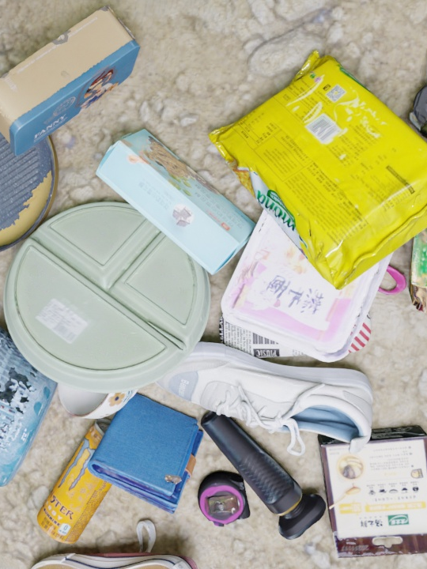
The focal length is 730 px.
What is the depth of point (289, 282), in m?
0.729
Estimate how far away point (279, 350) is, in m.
0.778
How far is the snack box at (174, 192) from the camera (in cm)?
79.3
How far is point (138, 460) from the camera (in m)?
0.786
